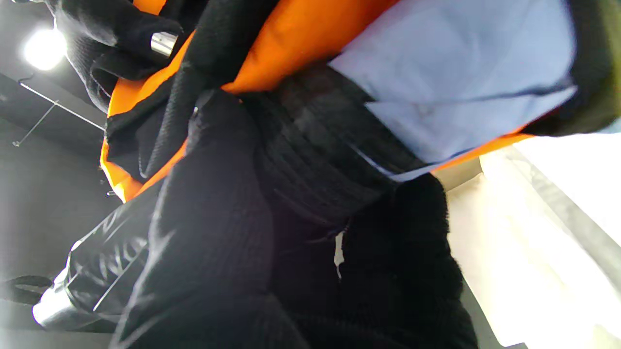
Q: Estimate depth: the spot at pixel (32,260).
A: roughly 234.0 cm
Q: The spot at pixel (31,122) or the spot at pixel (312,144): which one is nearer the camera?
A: the spot at pixel (312,144)
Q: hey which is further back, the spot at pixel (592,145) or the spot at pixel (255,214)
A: the spot at pixel (592,145)
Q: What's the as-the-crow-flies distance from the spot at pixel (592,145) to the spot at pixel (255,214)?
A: roughly 33.7 cm
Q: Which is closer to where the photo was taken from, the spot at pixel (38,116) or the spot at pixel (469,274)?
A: the spot at pixel (469,274)
